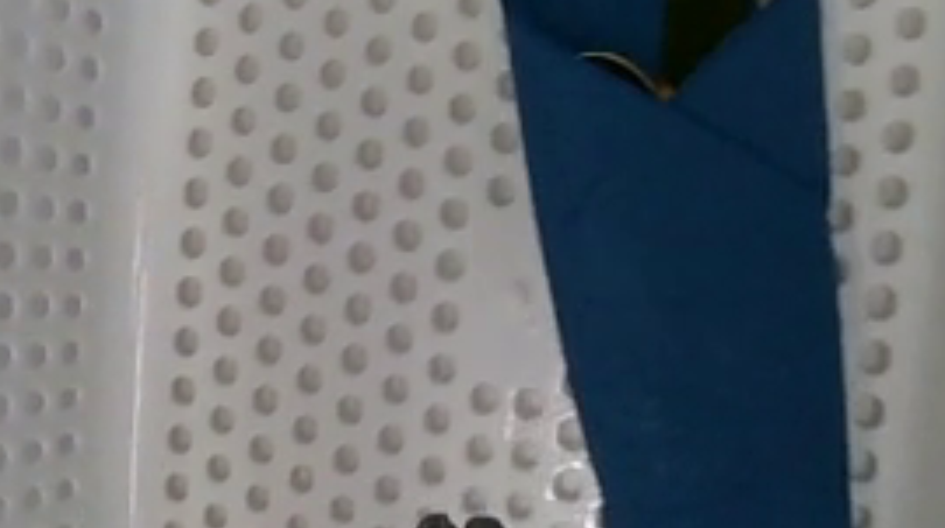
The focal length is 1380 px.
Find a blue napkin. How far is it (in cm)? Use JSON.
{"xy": [677, 211], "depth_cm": 28.7}
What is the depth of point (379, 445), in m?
0.33
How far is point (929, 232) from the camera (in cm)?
29.1
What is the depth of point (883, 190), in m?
0.29
